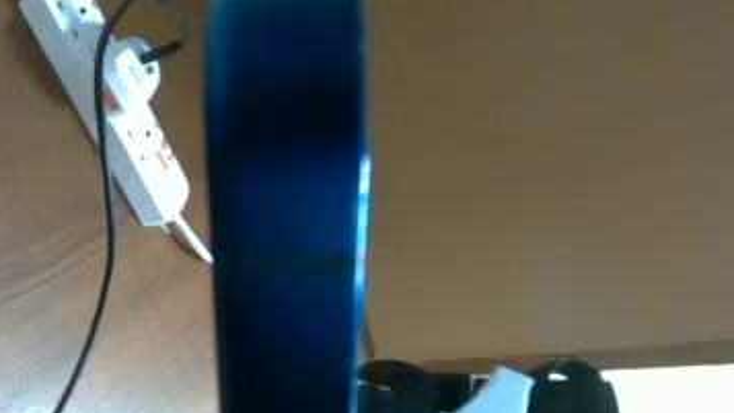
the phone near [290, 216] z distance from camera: 5.3 centimetres
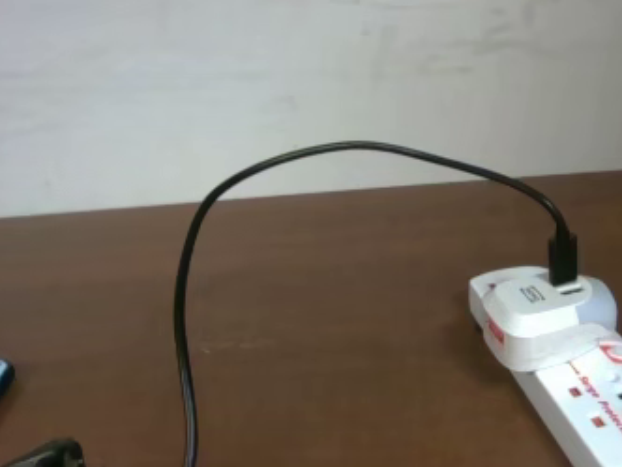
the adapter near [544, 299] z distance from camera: 31.0 centimetres
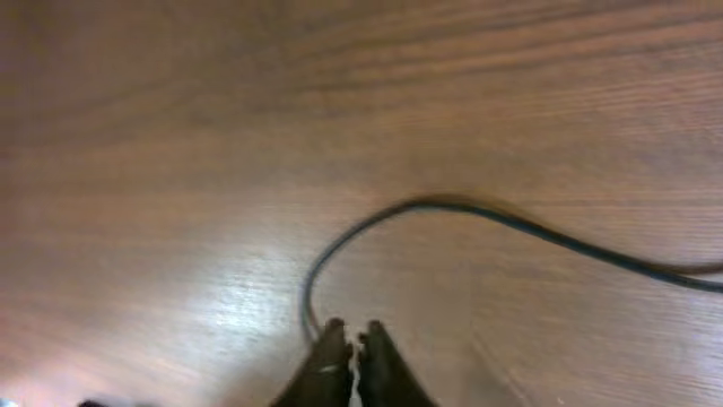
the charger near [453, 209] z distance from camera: 21.0 centimetres
